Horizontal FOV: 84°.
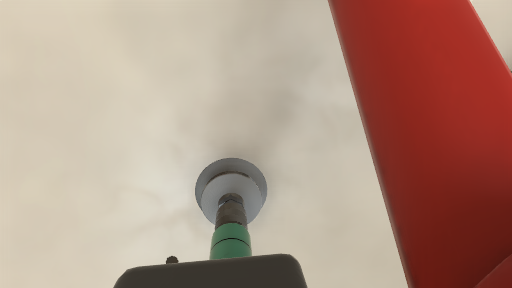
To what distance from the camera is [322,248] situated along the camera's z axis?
7.66 inches

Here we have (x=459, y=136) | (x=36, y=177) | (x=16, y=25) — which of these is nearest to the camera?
(x=459, y=136)

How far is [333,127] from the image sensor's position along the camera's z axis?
170mm

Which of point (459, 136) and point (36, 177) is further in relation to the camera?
point (36, 177)

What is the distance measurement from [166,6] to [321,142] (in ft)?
0.371

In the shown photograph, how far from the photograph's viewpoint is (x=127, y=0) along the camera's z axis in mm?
142

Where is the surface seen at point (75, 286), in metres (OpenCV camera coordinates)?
(-0.119, 0.094, 0.187)

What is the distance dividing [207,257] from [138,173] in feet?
0.237

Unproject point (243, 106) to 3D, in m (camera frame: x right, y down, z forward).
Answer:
(-0.007, -0.021, 0.162)

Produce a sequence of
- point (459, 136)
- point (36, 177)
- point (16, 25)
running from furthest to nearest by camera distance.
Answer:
point (36, 177) → point (16, 25) → point (459, 136)

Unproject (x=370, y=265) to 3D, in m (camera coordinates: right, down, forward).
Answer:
(0.082, 0.087, 0.202)

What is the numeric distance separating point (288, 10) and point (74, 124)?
0.132 meters

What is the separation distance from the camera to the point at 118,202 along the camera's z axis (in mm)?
173

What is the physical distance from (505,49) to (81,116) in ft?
0.803

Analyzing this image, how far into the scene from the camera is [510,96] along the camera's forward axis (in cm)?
2.3

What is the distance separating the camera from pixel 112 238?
0.589 feet

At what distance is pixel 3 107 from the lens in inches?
5.98

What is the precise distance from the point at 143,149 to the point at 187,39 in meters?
0.067

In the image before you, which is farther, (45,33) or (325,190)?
(325,190)

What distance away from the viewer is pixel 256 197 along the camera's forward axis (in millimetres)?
163

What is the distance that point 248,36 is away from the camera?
15.2 centimetres

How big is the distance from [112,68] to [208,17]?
0.058m

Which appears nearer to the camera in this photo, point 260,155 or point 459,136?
point 459,136
